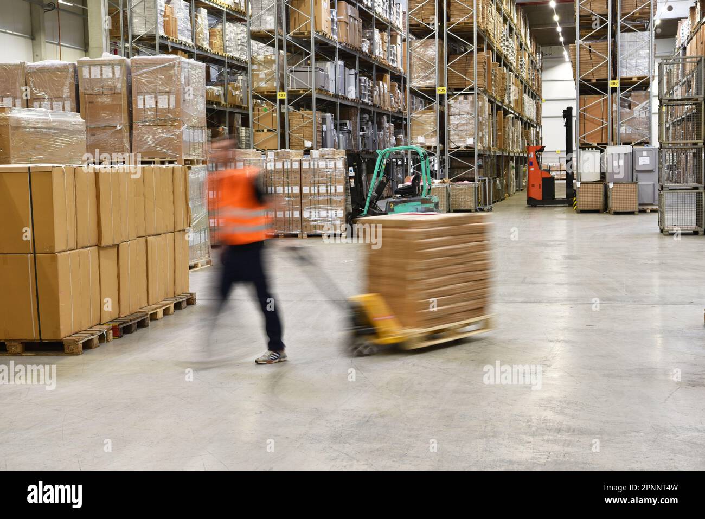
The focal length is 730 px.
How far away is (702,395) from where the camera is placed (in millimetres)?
4352

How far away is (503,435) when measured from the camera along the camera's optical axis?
147 inches

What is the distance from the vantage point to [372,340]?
5.57 m

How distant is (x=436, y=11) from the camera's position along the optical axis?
57.4 feet

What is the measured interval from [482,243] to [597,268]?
409 centimetres

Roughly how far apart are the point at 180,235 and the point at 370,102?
1377 cm

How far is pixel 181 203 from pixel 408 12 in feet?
38.3

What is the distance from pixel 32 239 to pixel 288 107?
1106 cm

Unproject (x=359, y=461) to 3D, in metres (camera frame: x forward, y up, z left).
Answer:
(3.40, -0.94, -0.03)

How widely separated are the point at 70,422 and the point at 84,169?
2539 millimetres

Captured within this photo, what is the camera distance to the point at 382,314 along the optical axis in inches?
218

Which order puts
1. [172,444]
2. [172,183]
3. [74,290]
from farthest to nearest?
[172,183] → [74,290] → [172,444]

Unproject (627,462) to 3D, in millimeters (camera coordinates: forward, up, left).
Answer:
(3330, -924, -1250)

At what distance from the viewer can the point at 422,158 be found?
14.1m

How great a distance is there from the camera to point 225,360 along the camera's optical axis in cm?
543

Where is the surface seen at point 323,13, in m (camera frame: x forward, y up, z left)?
(16.16, 5.41, 0.64)

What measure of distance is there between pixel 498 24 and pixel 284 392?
733 inches

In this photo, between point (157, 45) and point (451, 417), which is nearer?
point (451, 417)

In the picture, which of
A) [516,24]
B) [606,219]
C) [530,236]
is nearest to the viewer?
[530,236]

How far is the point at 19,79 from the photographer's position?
9.59 meters

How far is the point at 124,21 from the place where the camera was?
15406 mm

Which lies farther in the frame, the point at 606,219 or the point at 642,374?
the point at 606,219

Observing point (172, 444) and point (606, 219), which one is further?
point (606, 219)
